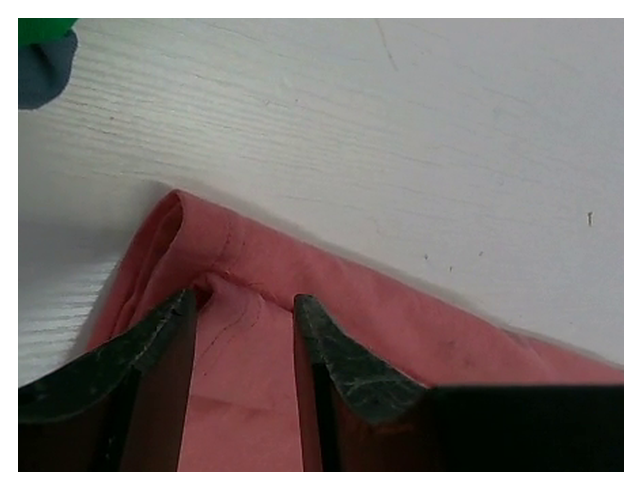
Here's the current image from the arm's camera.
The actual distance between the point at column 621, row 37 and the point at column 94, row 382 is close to 30.0 cm.
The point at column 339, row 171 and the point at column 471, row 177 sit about 7.4 cm from each other.
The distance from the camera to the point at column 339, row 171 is 20.2 cm.
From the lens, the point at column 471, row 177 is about 24.6 cm away.
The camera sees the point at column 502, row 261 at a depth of 27.8 cm.
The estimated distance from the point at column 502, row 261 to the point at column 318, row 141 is 13.3 cm.
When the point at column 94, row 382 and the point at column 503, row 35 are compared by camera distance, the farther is the point at column 503, row 35.
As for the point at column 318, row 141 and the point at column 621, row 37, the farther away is the point at column 621, row 37.
